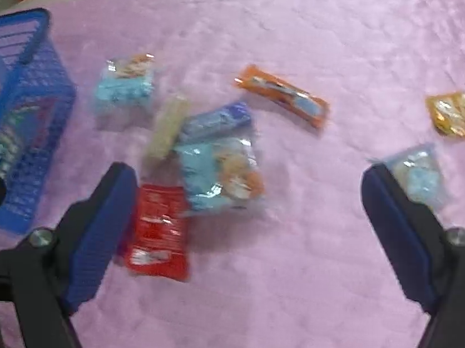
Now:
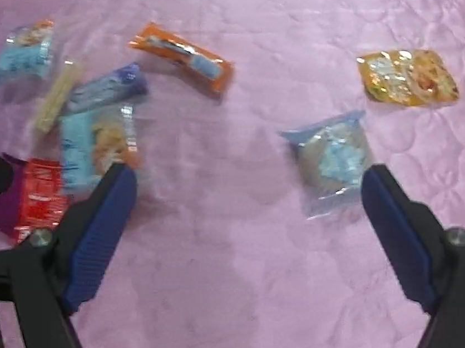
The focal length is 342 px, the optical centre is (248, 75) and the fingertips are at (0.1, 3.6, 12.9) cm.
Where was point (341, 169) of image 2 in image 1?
[424, 188]
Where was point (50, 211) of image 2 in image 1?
[167, 231]
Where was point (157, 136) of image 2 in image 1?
[266, 165]
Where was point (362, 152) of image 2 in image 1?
[437, 175]
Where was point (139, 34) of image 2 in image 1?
[241, 74]
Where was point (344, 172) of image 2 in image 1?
[425, 191]
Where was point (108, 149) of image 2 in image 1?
[233, 175]
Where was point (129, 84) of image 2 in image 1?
[240, 119]
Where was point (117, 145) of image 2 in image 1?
[240, 172]
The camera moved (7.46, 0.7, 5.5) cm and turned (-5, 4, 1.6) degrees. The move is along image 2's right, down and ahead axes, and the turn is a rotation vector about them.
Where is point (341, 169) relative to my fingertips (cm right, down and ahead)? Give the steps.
Match in image 1: (424, 188)
Lens distortion: too large to triangulate
Depth: about 23.0 cm
Right of the camera: about 6.6 cm
Down from the camera: about 6.6 cm
From the fingertips = (right, down, depth) - fingertips = (6.6, 6.6, 23.0) - (0.1, 3.6, 12.9) = (6.5, 3.0, 10.1) cm
Between the fingers? no
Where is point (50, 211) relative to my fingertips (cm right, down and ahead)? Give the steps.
Match in image 1: (167, 231)
Lens distortion: too large to triangulate
Depth: about 23.8 cm
Right of the camera: about -16.8 cm
Down from the camera: about 11.5 cm
From the fingertips = (right, down, depth) - fingertips = (-16.8, 11.5, 23.8) - (0.1, 3.6, 12.9) = (-16.9, 7.9, 10.9) cm
Between the fingers? no
